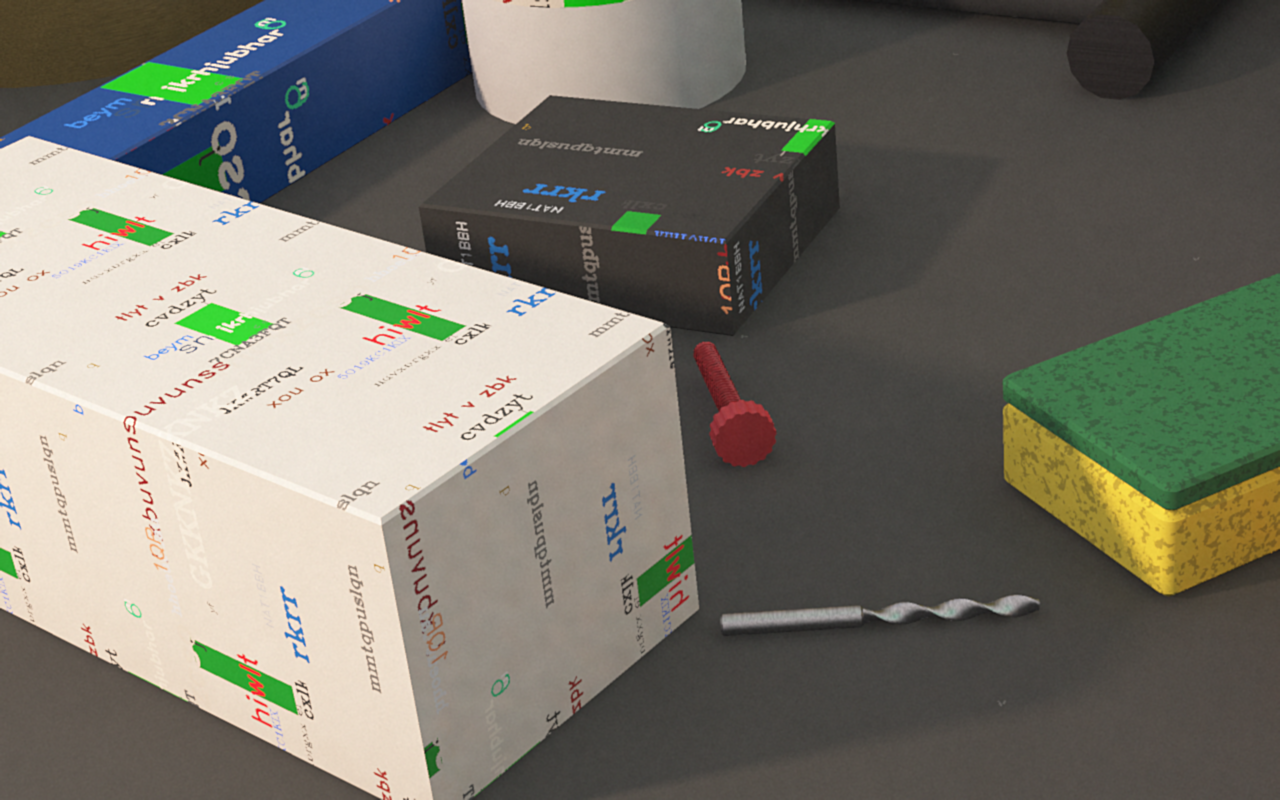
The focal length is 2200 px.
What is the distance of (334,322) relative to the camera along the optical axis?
1.421 feet

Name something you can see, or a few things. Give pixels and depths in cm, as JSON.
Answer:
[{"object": "bolt", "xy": [737, 418], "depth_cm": 49.4}, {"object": "box", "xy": [642, 206], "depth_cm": 56.1}]

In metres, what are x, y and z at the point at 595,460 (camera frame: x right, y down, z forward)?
(-0.008, 0.011, 0.412)

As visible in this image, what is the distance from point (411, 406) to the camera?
401mm

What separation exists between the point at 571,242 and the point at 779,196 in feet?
0.18

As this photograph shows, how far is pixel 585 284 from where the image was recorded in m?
0.56

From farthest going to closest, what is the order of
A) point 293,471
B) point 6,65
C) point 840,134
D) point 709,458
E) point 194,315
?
point 6,65 > point 840,134 > point 709,458 > point 194,315 > point 293,471

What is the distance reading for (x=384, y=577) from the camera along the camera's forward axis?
376mm

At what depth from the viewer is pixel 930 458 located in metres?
0.50

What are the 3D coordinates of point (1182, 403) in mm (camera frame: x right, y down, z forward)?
(112, 1, 454)

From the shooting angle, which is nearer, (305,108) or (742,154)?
(742,154)

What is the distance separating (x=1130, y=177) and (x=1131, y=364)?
0.506 ft

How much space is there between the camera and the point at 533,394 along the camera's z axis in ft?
1.31

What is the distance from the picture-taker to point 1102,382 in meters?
0.46

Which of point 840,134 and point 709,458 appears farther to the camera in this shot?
point 840,134

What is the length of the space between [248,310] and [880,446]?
14.9cm

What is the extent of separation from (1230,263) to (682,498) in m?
0.20

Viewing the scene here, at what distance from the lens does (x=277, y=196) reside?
0.66 m
